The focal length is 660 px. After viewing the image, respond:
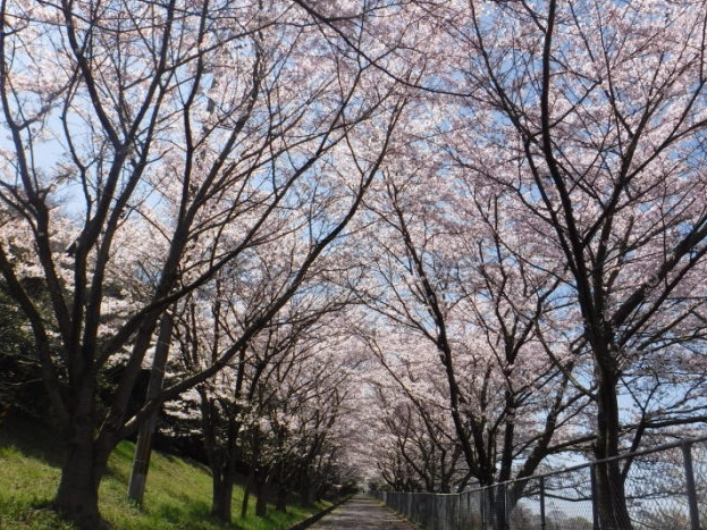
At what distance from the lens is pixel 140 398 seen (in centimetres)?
2660

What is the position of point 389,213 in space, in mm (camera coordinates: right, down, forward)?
(757, -1066, 13866)

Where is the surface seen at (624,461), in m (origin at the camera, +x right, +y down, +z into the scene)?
(3.10, 2.24, 7.59)

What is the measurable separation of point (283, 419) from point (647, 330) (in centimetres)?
1150

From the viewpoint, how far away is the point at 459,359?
18467 millimetres

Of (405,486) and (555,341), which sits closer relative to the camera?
(555,341)

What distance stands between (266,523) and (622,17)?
16684 mm

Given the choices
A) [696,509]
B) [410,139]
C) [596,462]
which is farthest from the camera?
[410,139]

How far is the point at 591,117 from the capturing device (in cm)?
936

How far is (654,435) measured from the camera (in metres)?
16.1

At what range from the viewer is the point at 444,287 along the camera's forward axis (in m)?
15.6

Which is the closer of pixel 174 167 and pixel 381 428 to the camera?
pixel 174 167

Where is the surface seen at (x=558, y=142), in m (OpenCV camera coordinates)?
(3.16, -1.89, 10.30)

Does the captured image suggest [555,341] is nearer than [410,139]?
No

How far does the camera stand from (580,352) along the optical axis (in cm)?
1412

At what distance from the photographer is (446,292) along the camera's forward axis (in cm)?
1559

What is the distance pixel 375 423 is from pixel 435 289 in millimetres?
27807

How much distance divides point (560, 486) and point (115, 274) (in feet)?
32.4

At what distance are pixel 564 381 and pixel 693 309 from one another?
4006mm

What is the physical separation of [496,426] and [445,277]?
3.75 meters

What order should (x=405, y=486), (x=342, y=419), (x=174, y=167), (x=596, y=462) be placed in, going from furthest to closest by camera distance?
(x=405, y=486), (x=342, y=419), (x=174, y=167), (x=596, y=462)

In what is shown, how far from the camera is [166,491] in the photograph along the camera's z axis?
19.7m

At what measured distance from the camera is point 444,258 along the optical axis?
15240mm
